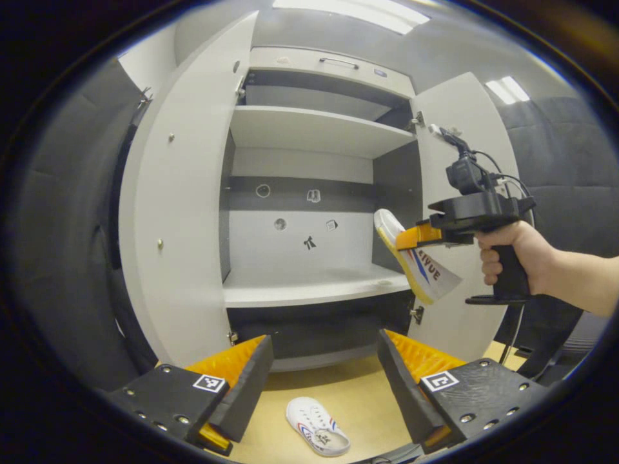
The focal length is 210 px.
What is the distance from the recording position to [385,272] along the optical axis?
1.932ft

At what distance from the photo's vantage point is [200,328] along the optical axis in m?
0.210

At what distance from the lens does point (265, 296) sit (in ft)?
1.311

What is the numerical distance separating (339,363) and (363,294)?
22.6cm

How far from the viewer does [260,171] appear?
616 millimetres

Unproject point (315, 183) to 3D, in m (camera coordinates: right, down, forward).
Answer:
(0.019, -0.181, 0.657)

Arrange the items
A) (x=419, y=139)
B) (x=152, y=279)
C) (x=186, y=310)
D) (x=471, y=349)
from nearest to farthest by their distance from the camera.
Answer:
(x=152, y=279), (x=186, y=310), (x=471, y=349), (x=419, y=139)

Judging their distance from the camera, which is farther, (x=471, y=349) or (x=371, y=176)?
(x=371, y=176)

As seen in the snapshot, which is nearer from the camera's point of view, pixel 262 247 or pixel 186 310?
pixel 186 310

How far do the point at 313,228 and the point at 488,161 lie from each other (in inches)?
21.67

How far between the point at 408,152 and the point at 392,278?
1.414 ft

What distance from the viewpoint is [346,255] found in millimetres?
711

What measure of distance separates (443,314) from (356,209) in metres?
0.479

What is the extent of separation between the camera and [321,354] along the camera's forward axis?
445 mm

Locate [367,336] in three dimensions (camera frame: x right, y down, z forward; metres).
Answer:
(0.168, 0.357, 0.526)

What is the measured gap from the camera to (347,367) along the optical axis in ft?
1.604

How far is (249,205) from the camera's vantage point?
61.0 cm

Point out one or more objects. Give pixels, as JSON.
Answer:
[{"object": "wooden floor", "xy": [363, 392]}]
